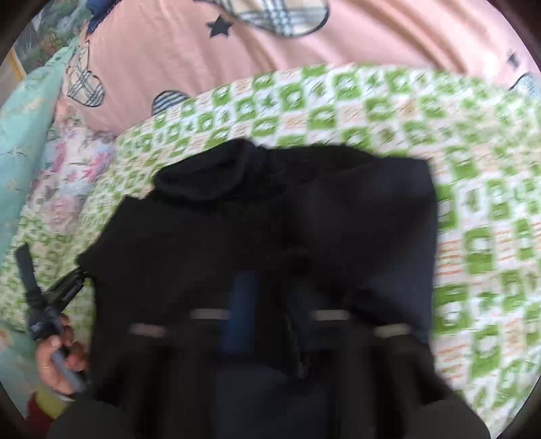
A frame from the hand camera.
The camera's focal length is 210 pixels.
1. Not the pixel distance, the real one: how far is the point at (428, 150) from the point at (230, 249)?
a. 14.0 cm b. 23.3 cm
b
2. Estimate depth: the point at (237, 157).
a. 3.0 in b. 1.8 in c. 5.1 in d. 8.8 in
d
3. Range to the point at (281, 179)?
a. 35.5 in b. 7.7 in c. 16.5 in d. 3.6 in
b
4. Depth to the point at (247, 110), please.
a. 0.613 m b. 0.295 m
b
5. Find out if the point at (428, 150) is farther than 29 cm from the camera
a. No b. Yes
a
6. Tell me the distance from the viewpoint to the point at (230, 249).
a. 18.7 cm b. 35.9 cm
a
